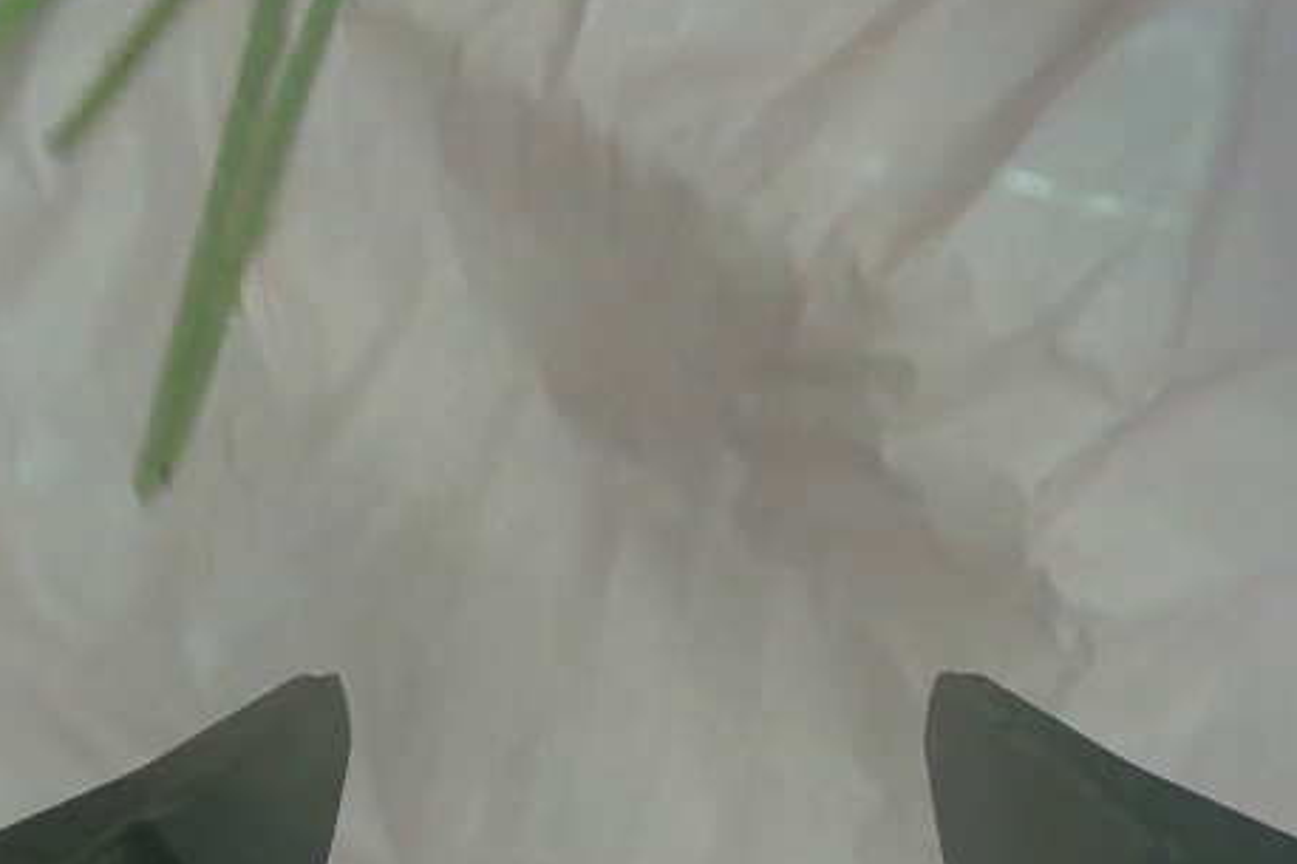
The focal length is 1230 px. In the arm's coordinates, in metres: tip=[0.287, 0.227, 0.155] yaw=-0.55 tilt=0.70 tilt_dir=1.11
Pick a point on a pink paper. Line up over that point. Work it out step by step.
Pink paper: at (862, 332)
Going straight down, the gripper lands at: (679, 520)
Offset right in the image ≈ 0.041 m
Offset up in the image ≈ 0.043 m
Image right, in the arm's axes = (cos(yaw), sin(yaw)) = (cos(-0.55), sin(-0.55)) = (0.853, -0.523)
Image up, in the arm's axes = (-sin(yaw), cos(yaw)) = (0.523, 0.853)
Move = offset right × image right + offset up × image up = 0.041 × (0.853, -0.523) + 0.043 × (0.523, 0.853) = (0.057, 0.015) m
New position = tip + move = (0.287, 0.227) + (0.057, 0.015) = (0.344, 0.242) m
Distance to move = √(0.057² + 0.015²) = 0.059 m
Lined up before moving (within 0.02 m)? 0.059 ≥ 0.02, so no
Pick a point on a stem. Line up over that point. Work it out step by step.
Stem: at (202, 318)
Going straight down, the gripper lands at: (679, 520)
Offset right in the image ≈ -0.110 m
Offset up in the image ≈ 0.047 m
Image right, in the arm's axes = (cos(yaw), sin(yaw)) = (cos(-0.55), sin(-0.55)) = (0.853, -0.523)
Image up, in the arm's axes = (-sin(yaw), cos(yaw)) = (0.523, 0.853)
Move = offset right × image right + offset up × image up = -0.110 × (0.853, -0.523) + 0.047 × (0.523, 0.853) = (-0.069, 0.098) m
New position = tip + move = (0.287, 0.227) + (-0.069, 0.098) = (0.218, 0.325) m
Distance to move = √((-0.069)² + 0.098²) = 0.120 m
Lined up before moving (within 0.02 m)? 0.120 ≥ 0.02, so no
